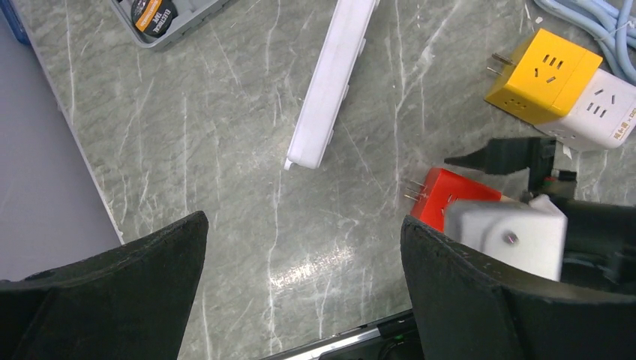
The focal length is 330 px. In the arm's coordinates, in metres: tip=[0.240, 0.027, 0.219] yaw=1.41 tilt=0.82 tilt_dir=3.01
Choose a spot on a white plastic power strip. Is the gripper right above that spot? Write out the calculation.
White plastic power strip: pixel (343, 46)
Spot straight below the gripper: (318, 185)
Offset right in the image ~ 0.021 m
Offset up in the image ~ 0.122 m
Image right, in the arm's axes = (cos(yaw), sin(yaw)) = (cos(1.41), sin(1.41)) = (0.160, 0.987)
Image up, in the arm's axes = (-sin(yaw), cos(yaw)) = (-0.987, 0.160)
Move = offset right * image right + offset up * image up = 0.021 * (0.160, 0.987) + 0.122 * (-0.987, 0.160) = (-0.117, 0.040) m
New position = tip + move = (0.240, 0.027) + (-0.117, 0.040) = (0.123, 0.067) m
Length of the move = sqrt((-0.117)**2 + 0.040**2) = 0.124 m
Lined up (within 0.02 m)? 0.124 >= 0.02, so no
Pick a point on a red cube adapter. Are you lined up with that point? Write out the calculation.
Red cube adapter: pixel (445, 187)
Spot straight below the gripper: (318, 185)
Offset right in the image ~ 0.118 m
Offset up in the image ~ 0.004 m
Image right, in the arm's axes = (cos(yaw), sin(yaw)) = (cos(1.41), sin(1.41)) = (0.160, 0.987)
Image up, in the arm's axes = (-sin(yaw), cos(yaw)) = (-0.987, 0.160)
Move = offset right * image right + offset up * image up = 0.118 * (0.160, 0.987) + 0.004 * (-0.987, 0.160) = (0.015, 0.117) m
New position = tip + move = (0.240, 0.027) + (0.015, 0.117) = (0.255, 0.144) m
Length of the move = sqrt(0.015**2 + 0.117**2) = 0.118 m
Lined up (within 0.02 m)? 0.118 >= 0.02, so no
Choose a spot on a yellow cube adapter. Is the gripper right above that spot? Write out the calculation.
Yellow cube adapter: pixel (550, 67)
Spot straight below the gripper: (318, 185)
Offset right in the image ~ 0.205 m
Offset up in the image ~ 0.112 m
Image right, in the arm's axes = (cos(yaw), sin(yaw)) = (cos(1.41), sin(1.41)) = (0.160, 0.987)
Image up, in the arm's axes = (-sin(yaw), cos(yaw)) = (-0.987, 0.160)
Move = offset right * image right + offset up * image up = 0.205 * (0.160, 0.987) + 0.112 * (-0.987, 0.160) = (-0.078, 0.220) m
New position = tip + move = (0.240, 0.027) + (-0.078, 0.220) = (0.162, 0.247) m
Length of the move = sqrt((-0.078)**2 + 0.220**2) = 0.233 m
Lined up (within 0.02 m)? 0.233 >= 0.02, so no
